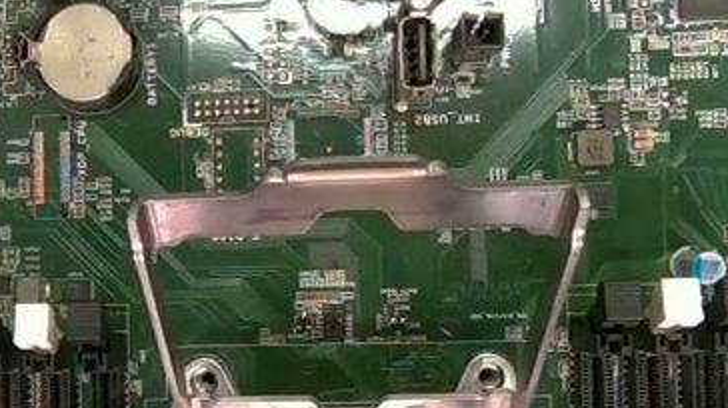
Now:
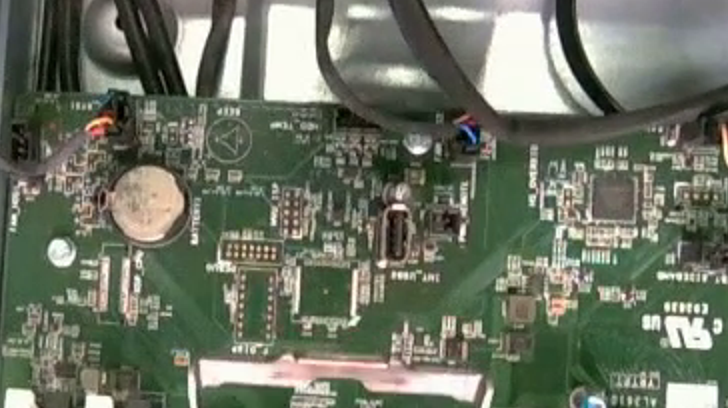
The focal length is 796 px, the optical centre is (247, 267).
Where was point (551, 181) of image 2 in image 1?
out of view
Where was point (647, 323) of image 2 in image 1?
out of view
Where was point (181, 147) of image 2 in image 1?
out of view
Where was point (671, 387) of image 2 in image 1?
out of view
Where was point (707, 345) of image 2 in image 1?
out of view
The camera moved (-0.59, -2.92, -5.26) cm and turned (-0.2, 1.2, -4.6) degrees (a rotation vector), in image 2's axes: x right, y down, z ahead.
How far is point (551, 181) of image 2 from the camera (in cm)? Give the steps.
Same point in image 1: out of view, so can't triangulate
Depth ≈ 20.9 cm
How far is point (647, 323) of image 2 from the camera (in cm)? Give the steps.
Same point in image 1: out of view, so can't triangulate
Depth ≈ 20.6 cm
